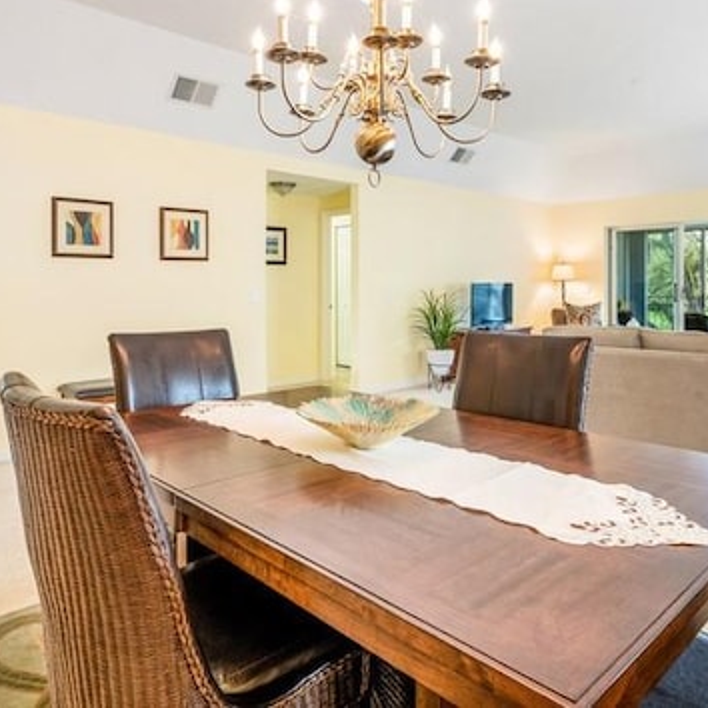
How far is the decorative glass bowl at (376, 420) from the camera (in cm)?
164.6
